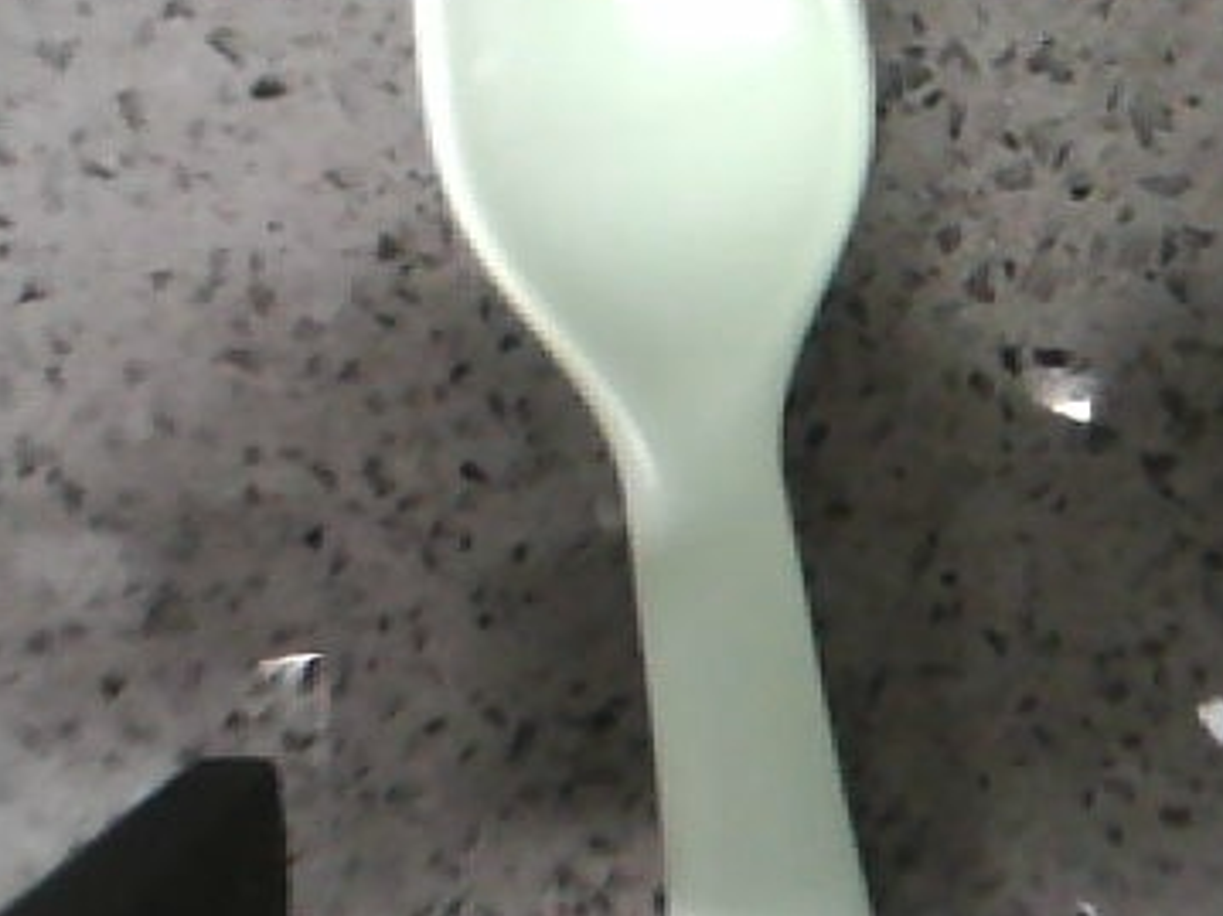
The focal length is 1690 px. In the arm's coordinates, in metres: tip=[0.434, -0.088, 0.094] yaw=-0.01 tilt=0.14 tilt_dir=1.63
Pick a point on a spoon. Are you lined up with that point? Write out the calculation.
Spoon: at (638, 1)
Where the gripper would land: (795, 775)
Offset right in the picture: about -0.013 m
Offset up in the picture: about 0.059 m
Picture right, in the arm's axes = (cos(yaw), sin(yaw)) = (cos(-0.01), sin(-0.01)) = (1.000, -0.010)
Picture up, in the arm's axes = (-sin(yaw), cos(yaw)) = (0.010, 1.000)
Move = offset right * picture right + offset up * picture up = -0.013 * (1.000, -0.010) + 0.059 * (0.010, 1.000) = (-0.012, 0.059) m
Target = tip + move = (0.434, -0.088) + (-0.012, 0.059) = (0.422, -0.029) m
Distance to move = sqrt((-0.012)^2 + 0.059^2) = 0.060 m
Lined up (within 0.02 m)? 0.060 >= 0.02, so no
